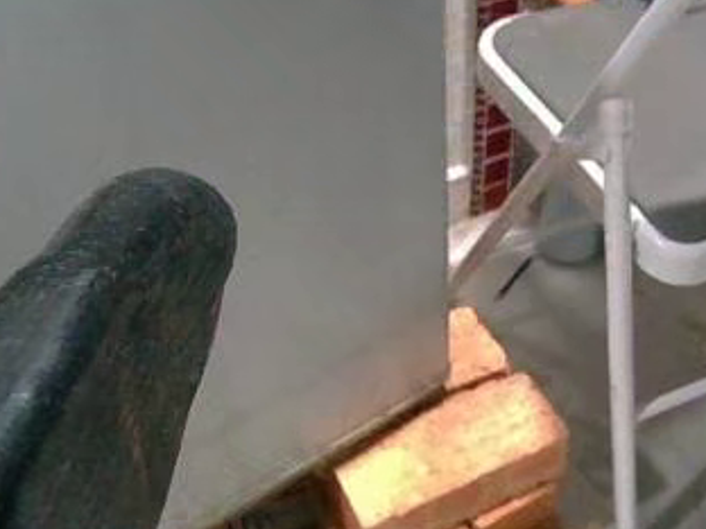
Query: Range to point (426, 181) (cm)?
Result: It's 69.1 centimeters away.
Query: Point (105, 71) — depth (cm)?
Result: The depth is 49.4 centimeters.
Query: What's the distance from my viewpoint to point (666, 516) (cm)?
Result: Estimated at 96.8 centimeters.
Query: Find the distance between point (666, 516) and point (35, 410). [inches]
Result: approx 39.5 inches
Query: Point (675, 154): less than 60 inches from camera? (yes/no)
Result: yes
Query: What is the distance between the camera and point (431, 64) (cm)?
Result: Around 62.6 centimeters.
